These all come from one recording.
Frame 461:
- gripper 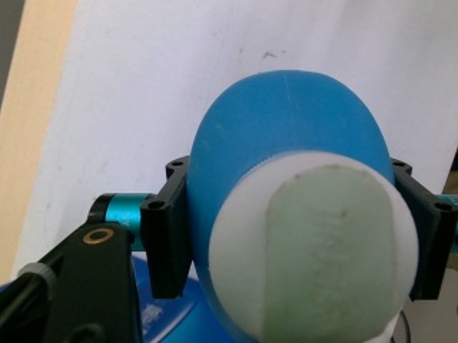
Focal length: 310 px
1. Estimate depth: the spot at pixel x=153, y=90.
39.7 cm.
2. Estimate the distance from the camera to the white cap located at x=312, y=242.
5.9 cm.
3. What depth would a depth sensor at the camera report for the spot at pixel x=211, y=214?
8.4 cm.
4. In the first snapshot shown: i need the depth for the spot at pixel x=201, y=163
9.0 cm.
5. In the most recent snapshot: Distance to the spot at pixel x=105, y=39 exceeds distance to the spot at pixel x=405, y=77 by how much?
7.6 cm.
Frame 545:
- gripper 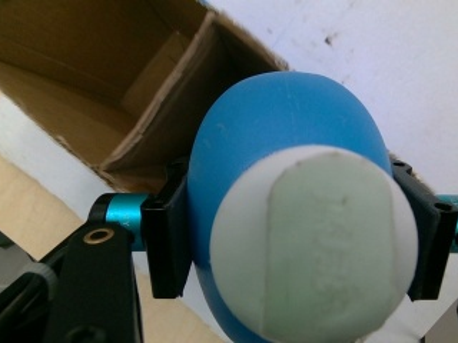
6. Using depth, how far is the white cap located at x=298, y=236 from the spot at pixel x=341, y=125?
3.6 cm.
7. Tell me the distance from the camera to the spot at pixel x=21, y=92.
17.4 cm.
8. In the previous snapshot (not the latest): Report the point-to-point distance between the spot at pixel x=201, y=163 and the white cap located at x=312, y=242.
4.2 cm.
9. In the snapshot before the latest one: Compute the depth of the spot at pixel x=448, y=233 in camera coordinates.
7.4 cm.
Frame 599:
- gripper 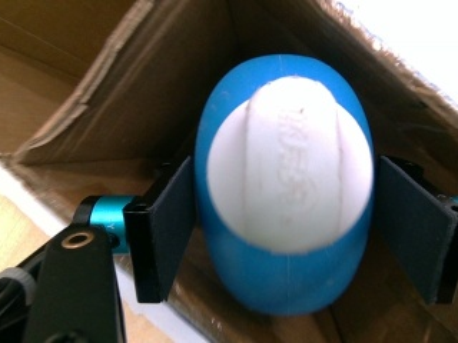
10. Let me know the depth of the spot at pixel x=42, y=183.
9.3 cm.
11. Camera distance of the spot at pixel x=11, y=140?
10.7 cm.
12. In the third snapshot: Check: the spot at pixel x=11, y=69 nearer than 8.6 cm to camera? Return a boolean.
False
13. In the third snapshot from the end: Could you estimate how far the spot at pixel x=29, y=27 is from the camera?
45.0 cm.
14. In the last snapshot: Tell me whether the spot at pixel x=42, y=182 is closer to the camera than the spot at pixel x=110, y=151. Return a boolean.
True
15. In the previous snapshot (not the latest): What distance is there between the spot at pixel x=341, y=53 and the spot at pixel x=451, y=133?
12.7 cm.
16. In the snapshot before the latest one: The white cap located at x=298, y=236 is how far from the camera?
6.0 cm.
